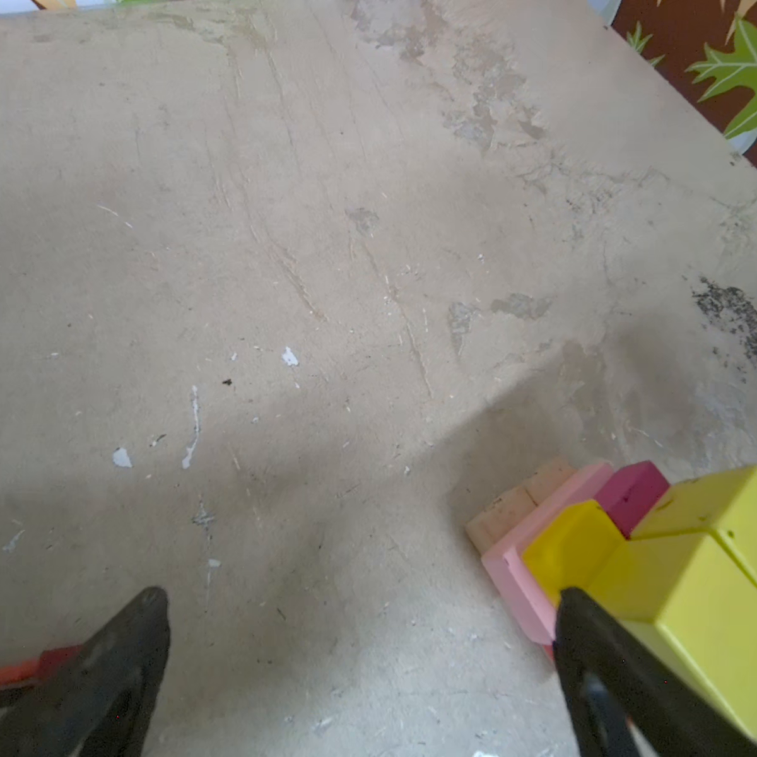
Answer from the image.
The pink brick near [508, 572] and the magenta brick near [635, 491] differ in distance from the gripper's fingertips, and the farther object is the magenta brick.
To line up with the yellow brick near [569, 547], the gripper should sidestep right.
